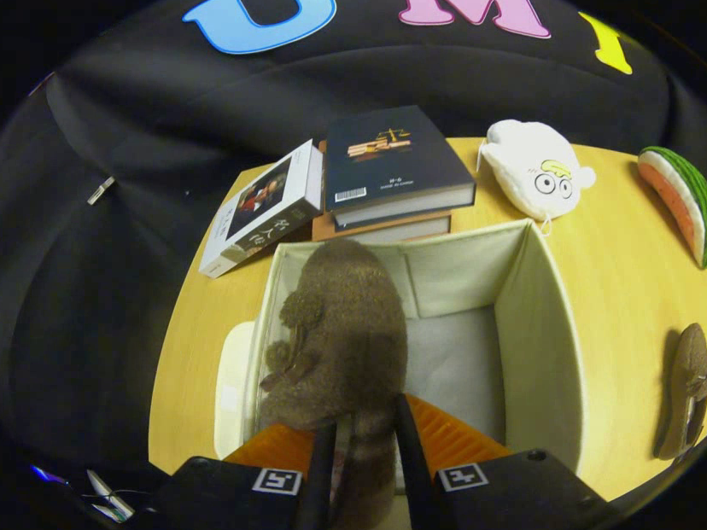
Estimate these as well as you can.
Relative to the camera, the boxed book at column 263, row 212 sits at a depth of 38.1 centimetres.
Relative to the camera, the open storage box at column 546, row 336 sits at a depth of 14.9 centimetres.
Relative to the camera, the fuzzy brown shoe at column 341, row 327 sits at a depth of 13.5 centimetres.
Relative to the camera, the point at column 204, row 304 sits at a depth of 44.4 centimetres.
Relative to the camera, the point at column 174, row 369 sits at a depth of 38.6 centimetres.
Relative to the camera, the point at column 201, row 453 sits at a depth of 28.2 centimetres.
